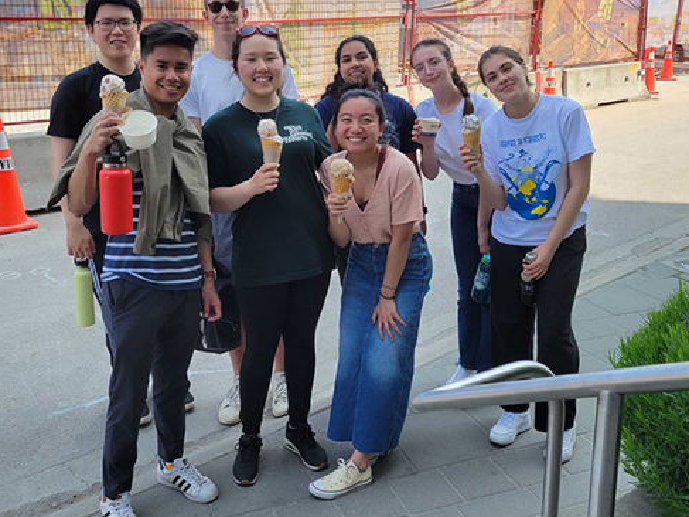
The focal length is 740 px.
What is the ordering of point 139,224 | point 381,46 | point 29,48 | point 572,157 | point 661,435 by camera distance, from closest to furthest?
1. point 661,435
2. point 139,224
3. point 572,157
4. point 29,48
5. point 381,46

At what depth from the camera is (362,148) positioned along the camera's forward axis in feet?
10.4

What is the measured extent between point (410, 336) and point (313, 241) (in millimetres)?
615

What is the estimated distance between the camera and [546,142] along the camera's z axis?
3256mm

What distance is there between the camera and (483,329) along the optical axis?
158 inches

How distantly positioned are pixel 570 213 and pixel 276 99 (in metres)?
1.37

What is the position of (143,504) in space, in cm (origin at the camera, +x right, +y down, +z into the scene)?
(-88, 107, 323)

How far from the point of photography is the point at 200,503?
323 centimetres

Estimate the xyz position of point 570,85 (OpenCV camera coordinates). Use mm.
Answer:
(4399, -3359, 14299)

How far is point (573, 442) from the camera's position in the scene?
11.6 feet

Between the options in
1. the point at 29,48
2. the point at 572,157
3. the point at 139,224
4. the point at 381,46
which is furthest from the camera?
the point at 381,46

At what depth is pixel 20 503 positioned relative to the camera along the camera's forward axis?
3246mm

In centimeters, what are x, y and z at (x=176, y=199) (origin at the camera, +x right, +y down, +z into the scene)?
(-66, -23, 286)

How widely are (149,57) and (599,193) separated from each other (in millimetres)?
6840

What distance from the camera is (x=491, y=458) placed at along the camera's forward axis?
3.55 m

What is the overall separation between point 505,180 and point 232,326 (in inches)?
59.9

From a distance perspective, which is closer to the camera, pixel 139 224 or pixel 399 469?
pixel 139 224

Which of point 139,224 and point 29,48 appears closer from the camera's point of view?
point 139,224

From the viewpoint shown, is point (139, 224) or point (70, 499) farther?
point (70, 499)

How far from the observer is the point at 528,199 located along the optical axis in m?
3.34

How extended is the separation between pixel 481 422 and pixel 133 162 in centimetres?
224

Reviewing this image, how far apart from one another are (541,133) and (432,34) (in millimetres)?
9637

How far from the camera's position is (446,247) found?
22.3 ft
